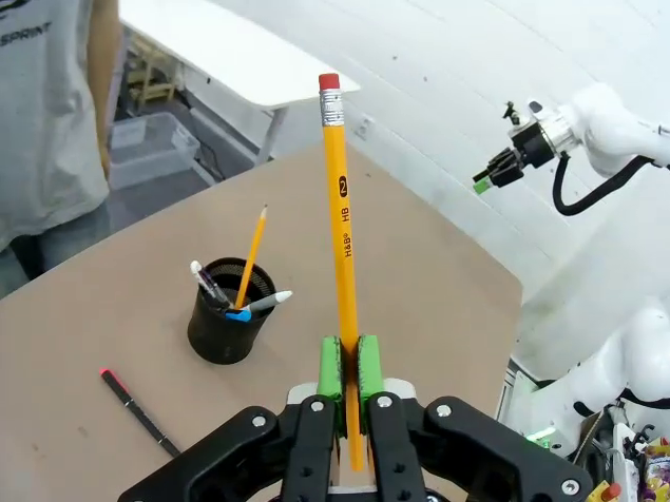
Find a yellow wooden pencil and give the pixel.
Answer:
[341,209]

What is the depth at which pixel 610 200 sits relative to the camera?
1397 mm

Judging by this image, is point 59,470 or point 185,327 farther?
point 185,327

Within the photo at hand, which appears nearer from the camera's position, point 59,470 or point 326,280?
point 59,470

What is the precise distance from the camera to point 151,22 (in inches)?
39.69

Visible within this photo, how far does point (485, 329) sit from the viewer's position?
0.672 metres

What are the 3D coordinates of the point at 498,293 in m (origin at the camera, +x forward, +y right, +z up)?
(0.778, 0.356, -0.092)

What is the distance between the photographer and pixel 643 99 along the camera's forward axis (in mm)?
1143

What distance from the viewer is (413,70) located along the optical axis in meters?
1.639

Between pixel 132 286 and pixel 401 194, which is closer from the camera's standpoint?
pixel 132 286

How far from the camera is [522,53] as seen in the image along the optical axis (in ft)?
4.419

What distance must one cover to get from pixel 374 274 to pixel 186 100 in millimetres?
2363

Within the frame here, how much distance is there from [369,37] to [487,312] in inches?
59.48

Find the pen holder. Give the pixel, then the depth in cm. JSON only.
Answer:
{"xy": [225, 320], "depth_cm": 36.3}

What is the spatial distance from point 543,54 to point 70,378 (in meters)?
1.802

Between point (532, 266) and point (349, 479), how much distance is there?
65.94 inches

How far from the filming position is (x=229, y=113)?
2321 millimetres

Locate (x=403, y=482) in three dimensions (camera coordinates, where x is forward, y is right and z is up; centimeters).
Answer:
(7.4, 1.5, -5.2)

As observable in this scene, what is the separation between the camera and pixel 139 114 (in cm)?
210.2
